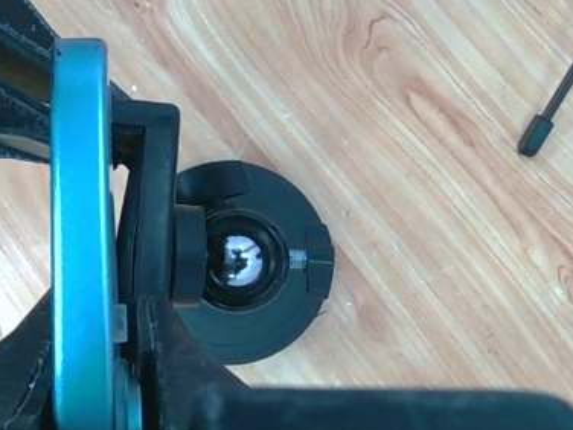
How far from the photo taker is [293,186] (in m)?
0.366

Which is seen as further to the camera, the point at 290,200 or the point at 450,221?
the point at 450,221

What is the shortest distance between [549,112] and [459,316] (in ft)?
0.382

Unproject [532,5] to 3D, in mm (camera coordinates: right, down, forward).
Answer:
(132, -117, 401)

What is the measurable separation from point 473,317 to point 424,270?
36mm

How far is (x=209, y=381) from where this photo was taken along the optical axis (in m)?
0.087

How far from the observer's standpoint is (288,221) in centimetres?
35.3

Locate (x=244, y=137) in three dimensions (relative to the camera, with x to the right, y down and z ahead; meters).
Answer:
(-0.026, -0.044, 0.380)

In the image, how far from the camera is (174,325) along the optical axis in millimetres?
110

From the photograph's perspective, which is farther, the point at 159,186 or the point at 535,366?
the point at 535,366

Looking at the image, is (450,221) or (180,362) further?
(450,221)

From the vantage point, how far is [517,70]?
0.397m

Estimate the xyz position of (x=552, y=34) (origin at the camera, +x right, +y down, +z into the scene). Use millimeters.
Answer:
(142, -100, 400)

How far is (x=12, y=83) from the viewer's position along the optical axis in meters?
0.136

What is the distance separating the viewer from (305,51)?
0.387 meters

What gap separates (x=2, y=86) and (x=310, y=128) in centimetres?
26.6

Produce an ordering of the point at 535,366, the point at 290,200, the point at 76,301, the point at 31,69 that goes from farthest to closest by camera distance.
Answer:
the point at 535,366 > the point at 290,200 > the point at 31,69 > the point at 76,301

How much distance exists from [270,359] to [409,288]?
85 mm

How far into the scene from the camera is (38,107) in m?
0.140

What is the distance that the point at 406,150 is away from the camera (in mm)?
388

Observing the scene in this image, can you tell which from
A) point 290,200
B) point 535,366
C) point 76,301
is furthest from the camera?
point 535,366

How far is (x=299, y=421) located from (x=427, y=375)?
360mm

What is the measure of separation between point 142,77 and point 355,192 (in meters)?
0.139
